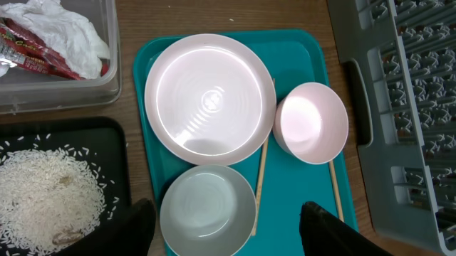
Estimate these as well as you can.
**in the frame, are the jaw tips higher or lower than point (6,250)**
Higher

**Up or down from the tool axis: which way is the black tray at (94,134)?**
Down

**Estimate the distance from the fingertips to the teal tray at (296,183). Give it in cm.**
30.3 cm

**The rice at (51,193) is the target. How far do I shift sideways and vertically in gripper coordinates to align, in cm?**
20.7 cm to the left; 11.4 cm down

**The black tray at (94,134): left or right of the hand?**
Left

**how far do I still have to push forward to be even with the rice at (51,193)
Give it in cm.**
13.6 cm

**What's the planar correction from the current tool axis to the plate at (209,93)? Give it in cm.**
2.7 cm to the left; 3.0 cm down

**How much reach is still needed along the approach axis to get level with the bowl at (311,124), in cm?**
27.3 cm

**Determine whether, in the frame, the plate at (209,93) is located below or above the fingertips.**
Above

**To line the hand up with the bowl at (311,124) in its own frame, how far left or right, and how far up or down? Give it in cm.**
13.5 cm to the right; 8.8 cm down

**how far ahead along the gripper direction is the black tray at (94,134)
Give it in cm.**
18.7 cm

